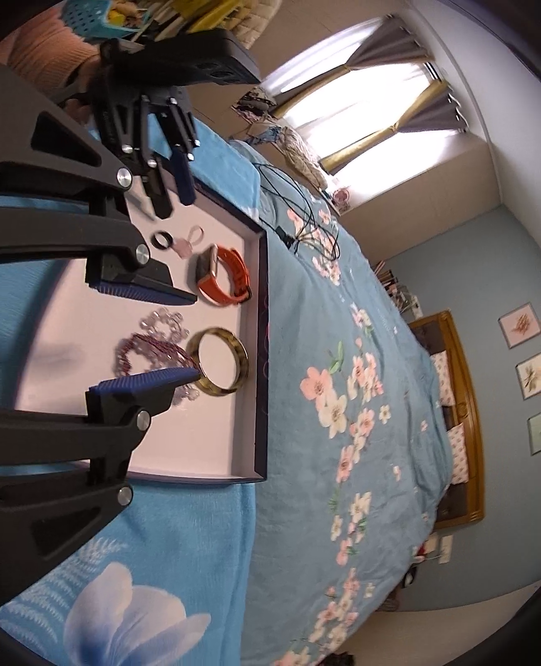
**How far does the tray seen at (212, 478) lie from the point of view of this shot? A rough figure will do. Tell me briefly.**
Somewhere near 16 centimeters.

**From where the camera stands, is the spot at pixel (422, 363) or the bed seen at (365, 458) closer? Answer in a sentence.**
The closer one is the bed seen at (365, 458).

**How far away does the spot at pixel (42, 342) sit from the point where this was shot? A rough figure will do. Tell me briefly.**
Looks like 13 centimeters.

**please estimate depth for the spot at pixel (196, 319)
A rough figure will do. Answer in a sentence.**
I'd estimate 23 centimeters.

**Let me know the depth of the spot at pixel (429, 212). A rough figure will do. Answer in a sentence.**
It's roughly 194 centimeters from the lens.

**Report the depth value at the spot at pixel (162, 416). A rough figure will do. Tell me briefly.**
17 centimeters, roughly.

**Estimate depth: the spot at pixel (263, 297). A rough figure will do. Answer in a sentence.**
It's roughly 27 centimeters from the lens.

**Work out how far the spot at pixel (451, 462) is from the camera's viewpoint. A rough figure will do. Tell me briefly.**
About 114 centimeters.

